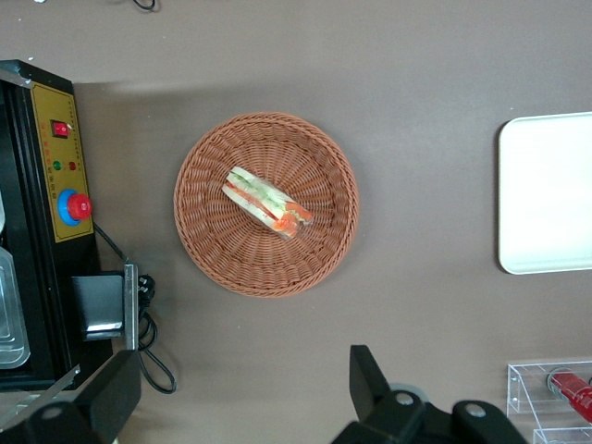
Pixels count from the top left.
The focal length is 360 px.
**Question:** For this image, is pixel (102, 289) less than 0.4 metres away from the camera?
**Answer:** no

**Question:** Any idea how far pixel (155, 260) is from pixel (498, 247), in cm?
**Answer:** Just about 60 centimetres.

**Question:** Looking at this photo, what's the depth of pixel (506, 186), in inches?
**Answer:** Depth: 24 inches.

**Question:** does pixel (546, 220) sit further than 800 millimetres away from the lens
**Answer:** no

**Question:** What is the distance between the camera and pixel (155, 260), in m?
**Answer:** The depth is 0.64 metres.

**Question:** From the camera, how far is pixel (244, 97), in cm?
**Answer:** Pixel (244, 97) sits about 60 centimetres away.

